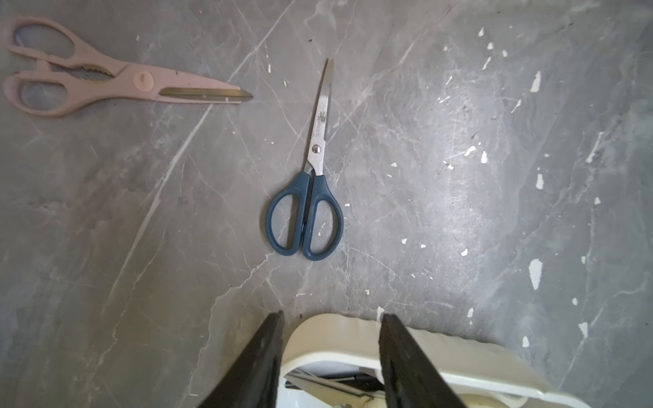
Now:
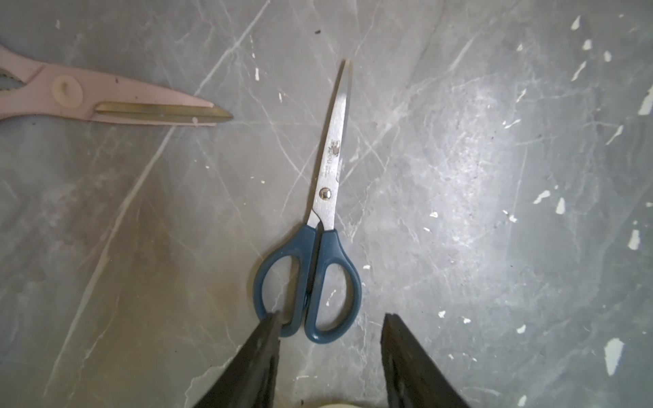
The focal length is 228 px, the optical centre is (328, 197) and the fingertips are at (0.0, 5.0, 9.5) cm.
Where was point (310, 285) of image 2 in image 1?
[306, 215]
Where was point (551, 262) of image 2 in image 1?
[481, 199]
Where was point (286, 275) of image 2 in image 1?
[288, 212]
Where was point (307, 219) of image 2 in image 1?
[303, 167]
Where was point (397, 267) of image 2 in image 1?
[369, 205]
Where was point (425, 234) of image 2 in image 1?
[389, 179]
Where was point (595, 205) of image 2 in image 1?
[508, 156]
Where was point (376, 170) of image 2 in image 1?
[352, 133]
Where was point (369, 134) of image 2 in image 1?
[346, 108]
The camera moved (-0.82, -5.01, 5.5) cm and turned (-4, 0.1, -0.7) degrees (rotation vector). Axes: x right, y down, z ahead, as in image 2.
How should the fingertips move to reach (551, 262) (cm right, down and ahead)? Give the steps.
Match in image 1: (481, 199)
Lens distortion: small
Without the rotation = (481, 199) rotated by (4, -0.1, 0.7) degrees = (481, 185)
Disparity in y = 185 - 262 = -77 px
Pixels from centre = 185 - 197 = -12 px
Depth = (focal length * move down - pixels from centre * move ahead) / disparity = (228 * (-5.01) - (-12) * 5.5) / (-77) = (-1142.28 - (-66)) / (-77) = -1076.28 / (-77) = 14.0 cm
Right of the camera ~ 13.7 cm
Down from the camera ~ 3.7 cm
Offset = (right, down, depth) - fingertips = (13.7, 3.7, 14.0) - (0.0, 5.0, 9.5) = (13.7, -1.3, 4.5) cm
Would closing now pinch that exact spot? no
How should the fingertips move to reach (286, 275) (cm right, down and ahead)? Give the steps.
Match in image 1: (288, 212)
Lens distortion: small
Without the rotation = (288, 212) rotated by (4, -0.1, 0.7) degrees = (288, 196)
Disparity in y = 196 - 275 = -79 px
Pixels from centre = 196 - 197 = -1 px
Depth = (focal length * move down - pixels from centre * move ahead) / disparity = (228 * (-5.01) - (-1) * 5.5) / (-79) = (-1142.28 - (-5.5)) / (-79) = -1136.78 / (-79) = 14.4 cm
Right of the camera ~ -2.6 cm
Down from the camera ~ 4.6 cm
Offset = (right, down, depth) - fingertips = (-2.6, 4.6, 14.4) - (0.0, 5.0, 9.5) = (-2.6, -0.4, 4.9) cm
Would closing now pinch that exact spot? no
